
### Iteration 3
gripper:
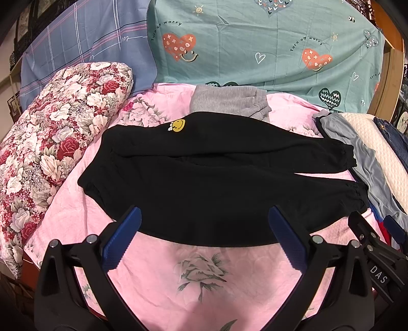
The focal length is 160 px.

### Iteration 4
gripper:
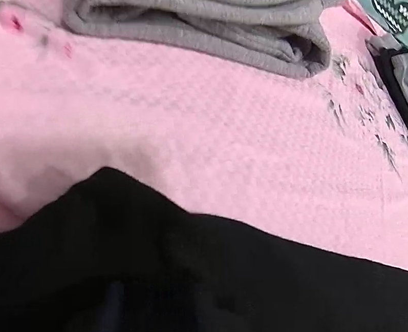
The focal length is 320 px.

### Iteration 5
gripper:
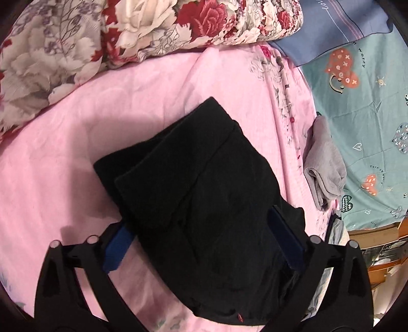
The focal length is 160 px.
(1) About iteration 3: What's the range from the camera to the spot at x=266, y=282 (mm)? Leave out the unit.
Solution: 177
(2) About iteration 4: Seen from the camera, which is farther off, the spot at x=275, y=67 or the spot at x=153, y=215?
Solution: spot at x=275, y=67
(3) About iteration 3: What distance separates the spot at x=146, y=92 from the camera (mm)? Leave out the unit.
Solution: 591
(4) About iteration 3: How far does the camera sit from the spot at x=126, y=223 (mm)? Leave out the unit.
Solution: 85
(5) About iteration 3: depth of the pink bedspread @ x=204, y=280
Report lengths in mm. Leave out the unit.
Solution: 188
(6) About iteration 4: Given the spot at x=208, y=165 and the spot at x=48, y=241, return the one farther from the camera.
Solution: spot at x=208, y=165
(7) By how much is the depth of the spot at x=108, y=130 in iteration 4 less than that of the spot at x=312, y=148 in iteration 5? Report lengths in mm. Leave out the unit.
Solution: 178
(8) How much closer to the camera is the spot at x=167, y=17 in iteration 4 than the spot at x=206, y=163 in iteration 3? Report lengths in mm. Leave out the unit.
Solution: 146
